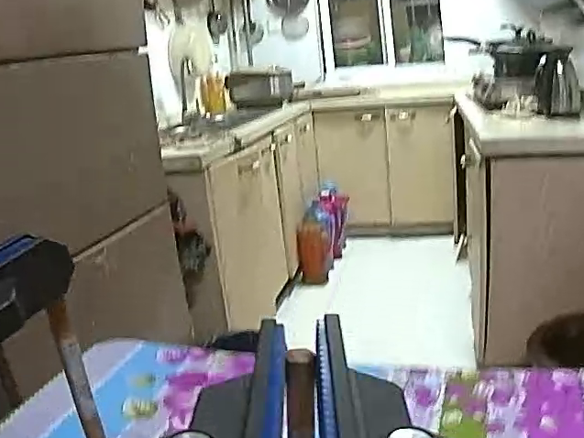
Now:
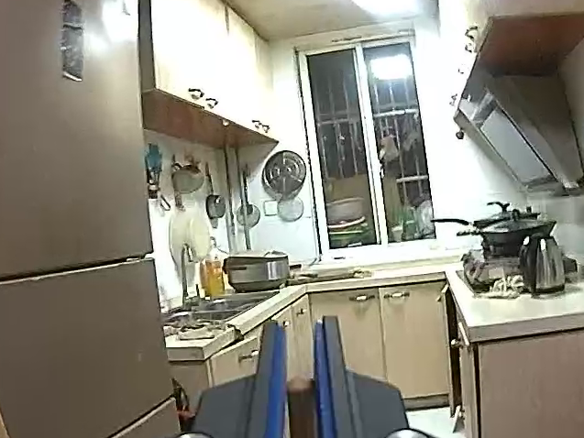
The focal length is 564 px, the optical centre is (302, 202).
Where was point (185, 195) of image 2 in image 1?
[185, 9]
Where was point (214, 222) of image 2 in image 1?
[215, 38]
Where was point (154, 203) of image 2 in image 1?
[151, 16]
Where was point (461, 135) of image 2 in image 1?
out of view
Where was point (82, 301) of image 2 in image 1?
[67, 94]
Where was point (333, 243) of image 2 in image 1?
[338, 62]
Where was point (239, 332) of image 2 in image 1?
[240, 142]
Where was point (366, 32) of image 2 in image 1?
out of view
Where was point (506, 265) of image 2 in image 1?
[519, 85]
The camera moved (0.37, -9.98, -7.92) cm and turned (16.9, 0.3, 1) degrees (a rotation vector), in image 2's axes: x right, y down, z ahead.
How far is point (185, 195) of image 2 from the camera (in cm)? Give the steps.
Match in image 1: (185, 9)
Lens distortion: too large to triangulate
Depth by eye ≈ 294.2 cm
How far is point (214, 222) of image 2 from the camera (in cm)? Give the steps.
Match in image 1: (215, 38)
Lens distortion: too large to triangulate
Depth by eye ≈ 324.3 cm
